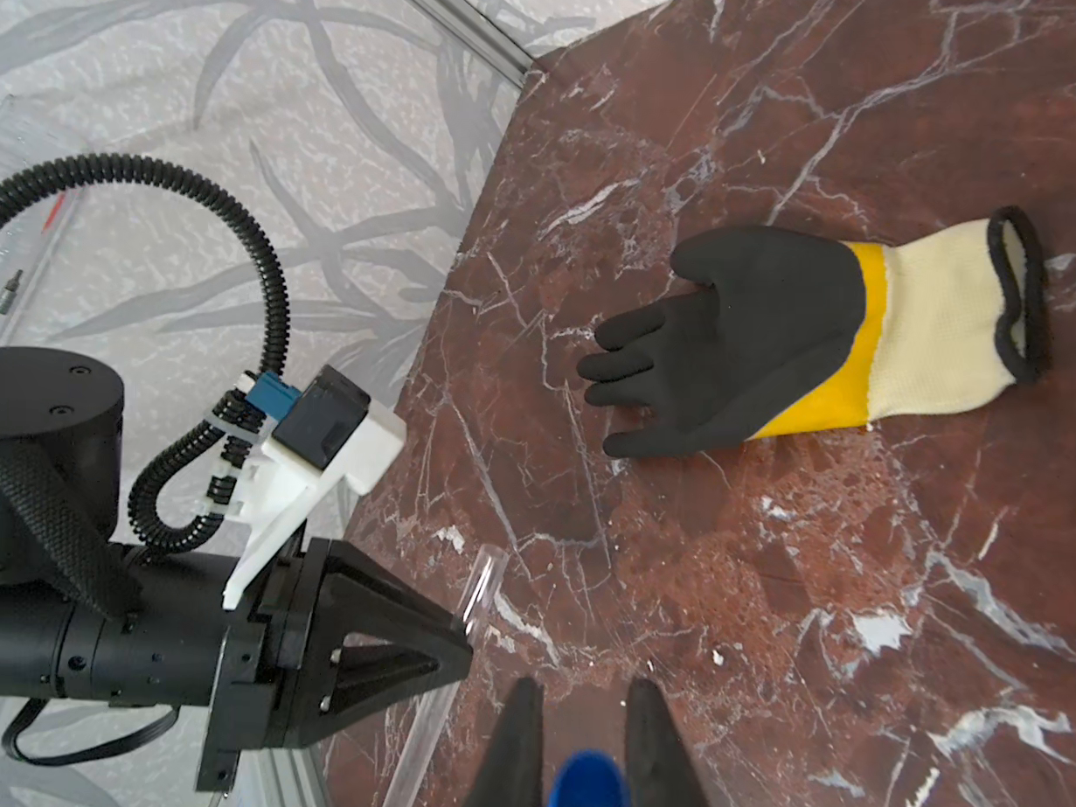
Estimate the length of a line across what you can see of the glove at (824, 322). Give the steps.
Real span ≈ 23.9 cm
Edges: (580, 361), (1042, 288)
Span in pixels = √((1042 - 580)² + (361 - 288)²) = 468 px
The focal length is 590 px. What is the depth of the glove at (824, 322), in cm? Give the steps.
Depth = focal length · real span / span in pixels = 590 · 23.9 / 468 = 30.1 cm
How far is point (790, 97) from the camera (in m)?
0.366
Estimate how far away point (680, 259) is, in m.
0.360
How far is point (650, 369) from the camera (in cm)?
33.5
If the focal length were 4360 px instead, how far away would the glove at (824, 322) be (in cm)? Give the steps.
Depth = focal length · real span / span in pixels = 4360 · 23.9 / 468 = 222.7 cm
